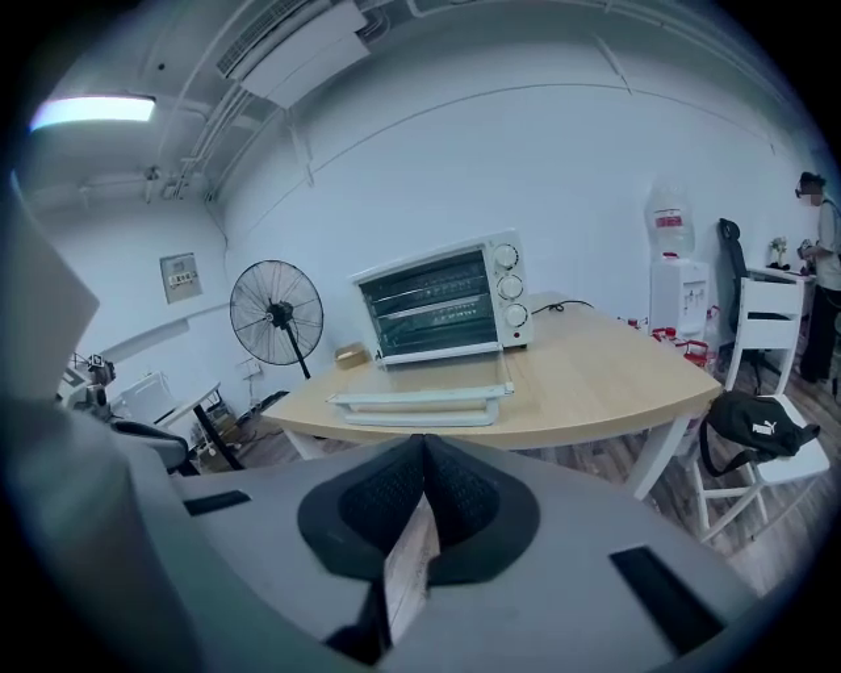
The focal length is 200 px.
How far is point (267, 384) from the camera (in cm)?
235.6
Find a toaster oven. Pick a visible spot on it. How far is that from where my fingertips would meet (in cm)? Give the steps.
Where the fingertips would meet: pixel (410, 431), depth ≈ 10.7 cm
Toaster oven: pixel (454, 300), depth ≈ 47.6 cm
Forward = object depth - fingertip depth = 47.6 - 10.7 = 36.9 cm
Right of the fingertips ≈ 8.4 cm
Down from the fingertips ≈ -14.5 cm
Straight-line distance = √(forward² + right² + down²) = √(36.9² + 8.4² + (-14.5)²) = 40.5 cm
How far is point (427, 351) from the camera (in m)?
0.51
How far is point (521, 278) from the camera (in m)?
0.38
